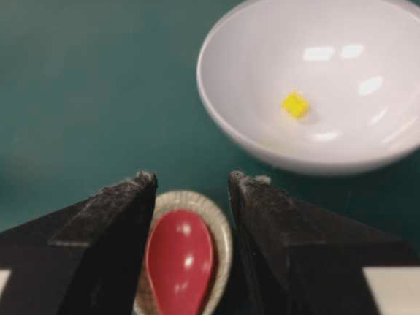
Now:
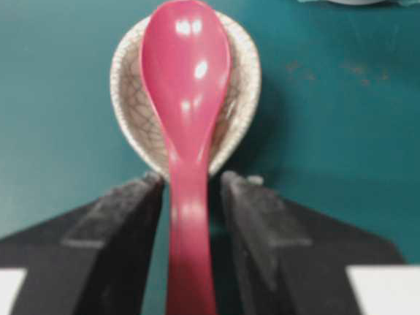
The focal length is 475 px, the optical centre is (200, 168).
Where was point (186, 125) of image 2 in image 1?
[174, 298]
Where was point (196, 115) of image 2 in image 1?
[182, 289]
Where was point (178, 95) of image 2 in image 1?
[170, 271]
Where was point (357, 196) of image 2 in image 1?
out of view
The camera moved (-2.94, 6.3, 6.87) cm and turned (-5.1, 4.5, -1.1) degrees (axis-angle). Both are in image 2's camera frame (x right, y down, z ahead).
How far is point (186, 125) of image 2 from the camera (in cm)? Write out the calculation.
Match in image 1: (174, 298)
Lens distortion: small
With the camera's turn undone = (174, 298) rotated by (5.1, -4.5, 1.1) degrees = (135, 253)
Parallax in y = 253 - 125 = 128 px
Pixels from centre = 253 - 168 = 85 px
Depth = (focal length × move down - pixels from centre × move ahead) / parallax = (475 × 6.3 - 85 × 6.87) / 128 = (2992.5 - 583.95) / 128 = 2408.55 / 128 = 18.8 cm
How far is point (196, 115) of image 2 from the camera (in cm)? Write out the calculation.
Match in image 1: (182, 289)
Lens distortion: small
With the camera's turn undone = (182, 289) rotated by (5.1, -4.5, 1.1) degrees = (143, 245)
Parallax in y = 245 - 115 = 130 px
Pixels from centre = 245 - 168 = 77 px
Depth = (focal length × move down - pixels from centre × move ahead) / parallax = (475 × 6.3 - 77 × 6.87) / 130 = (2992.5 - 528.99) / 130 = 2463.51 / 130 = 19.0 cm
